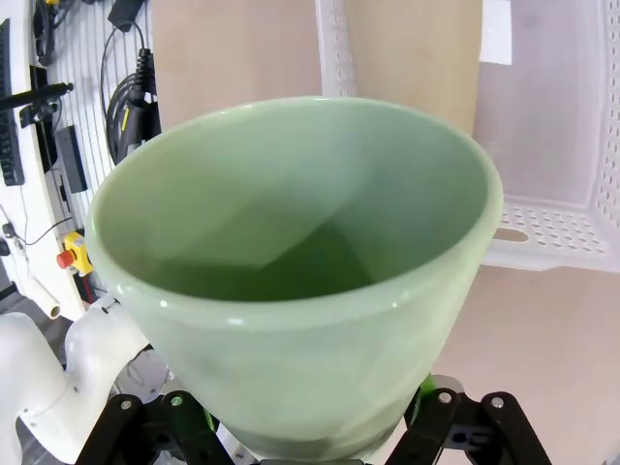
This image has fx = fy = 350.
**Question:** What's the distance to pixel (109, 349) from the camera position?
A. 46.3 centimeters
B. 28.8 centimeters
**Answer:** A

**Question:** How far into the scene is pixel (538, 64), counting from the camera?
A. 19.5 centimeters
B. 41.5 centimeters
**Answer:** A

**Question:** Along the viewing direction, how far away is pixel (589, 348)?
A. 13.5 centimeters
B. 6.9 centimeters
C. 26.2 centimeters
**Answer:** C

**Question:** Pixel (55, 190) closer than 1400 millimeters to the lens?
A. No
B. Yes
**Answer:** B

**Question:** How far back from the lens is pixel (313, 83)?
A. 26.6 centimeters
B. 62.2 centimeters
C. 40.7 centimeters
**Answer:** A

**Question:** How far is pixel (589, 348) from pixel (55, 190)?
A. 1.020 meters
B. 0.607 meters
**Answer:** A

